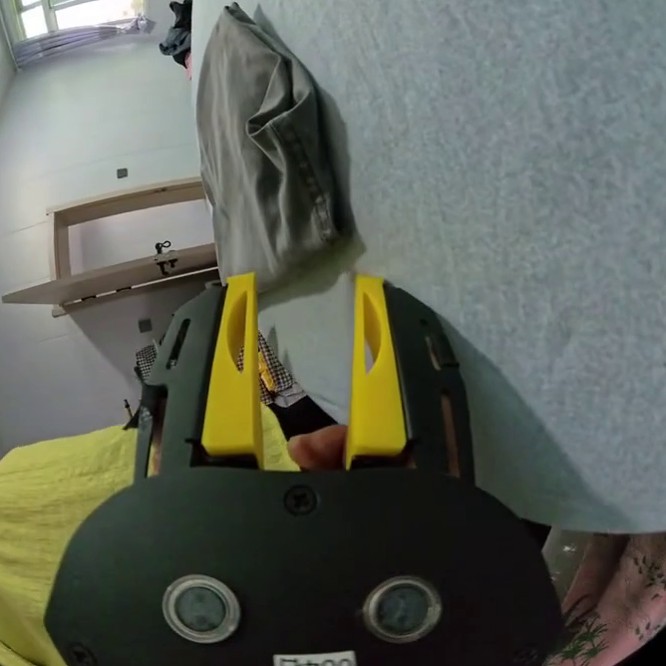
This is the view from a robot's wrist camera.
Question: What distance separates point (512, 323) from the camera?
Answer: 3.4 inches

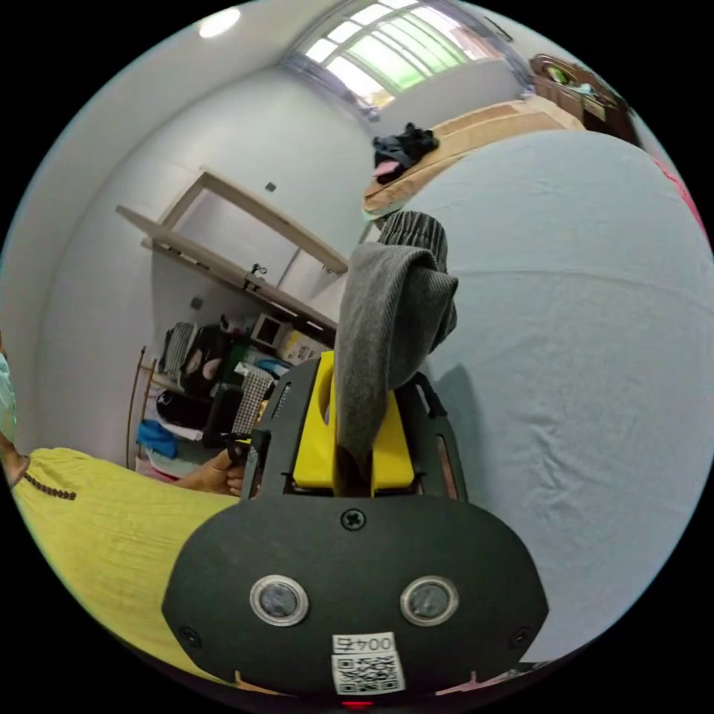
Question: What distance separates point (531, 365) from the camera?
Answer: 7.2 inches

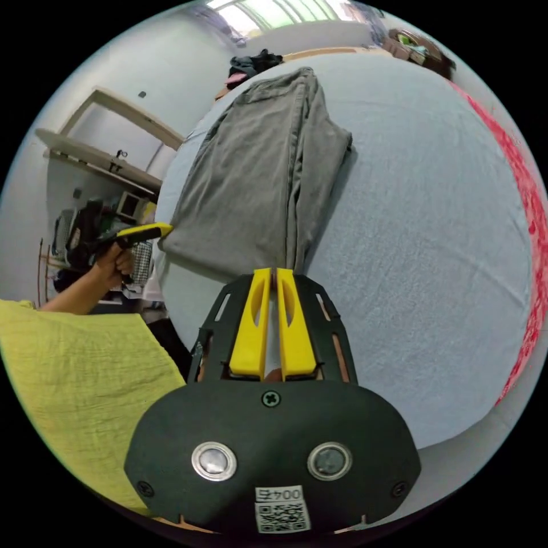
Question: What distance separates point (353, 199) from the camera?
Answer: 6.0 inches

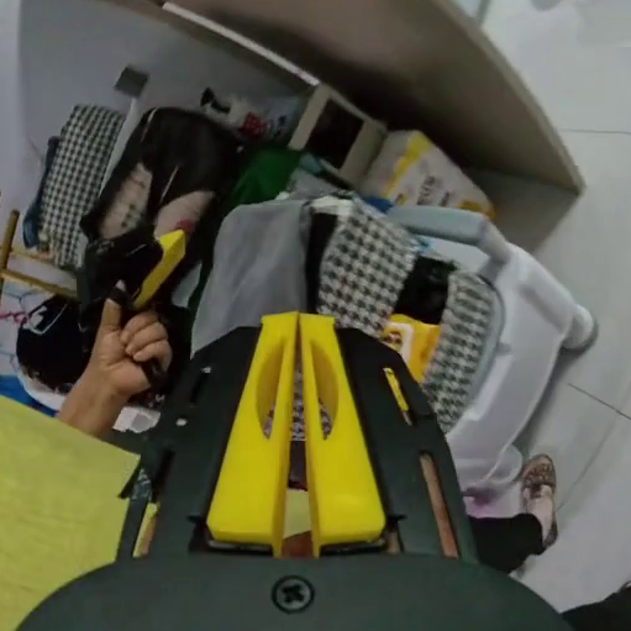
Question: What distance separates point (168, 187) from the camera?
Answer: 27.6 inches

